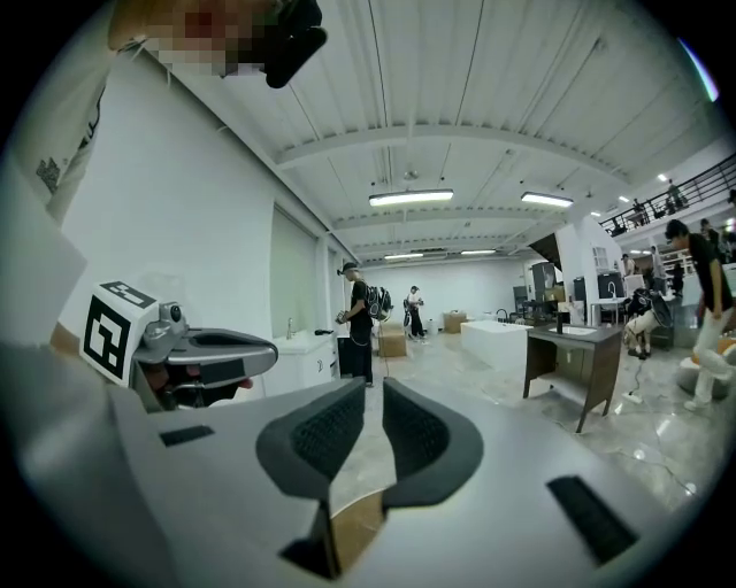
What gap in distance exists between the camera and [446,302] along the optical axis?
5.206 meters

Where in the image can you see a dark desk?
[569,349]

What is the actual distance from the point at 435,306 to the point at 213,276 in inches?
209.41

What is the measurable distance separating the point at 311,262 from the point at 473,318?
502.5 cm

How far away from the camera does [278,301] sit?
2.133m

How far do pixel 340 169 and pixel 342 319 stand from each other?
2042 mm

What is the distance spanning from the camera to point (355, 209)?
317.1 centimetres

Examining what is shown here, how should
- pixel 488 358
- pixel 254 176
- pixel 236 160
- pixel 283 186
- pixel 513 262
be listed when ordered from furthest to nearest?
pixel 513 262
pixel 488 358
pixel 283 186
pixel 254 176
pixel 236 160

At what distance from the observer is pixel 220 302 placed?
1139 mm

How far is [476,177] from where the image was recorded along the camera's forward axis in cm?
217.6

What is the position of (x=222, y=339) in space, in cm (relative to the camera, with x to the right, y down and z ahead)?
(-16.3, 5.1, 15.3)

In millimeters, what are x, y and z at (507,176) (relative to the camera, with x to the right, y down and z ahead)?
(2194, -1882, 2020)

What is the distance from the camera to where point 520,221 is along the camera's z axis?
3433 mm

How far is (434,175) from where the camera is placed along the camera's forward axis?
7.244 ft

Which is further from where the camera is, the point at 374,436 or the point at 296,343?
the point at 296,343

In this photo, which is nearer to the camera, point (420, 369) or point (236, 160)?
point (236, 160)

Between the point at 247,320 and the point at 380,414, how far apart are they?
1640 mm

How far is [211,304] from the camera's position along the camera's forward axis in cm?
104.7
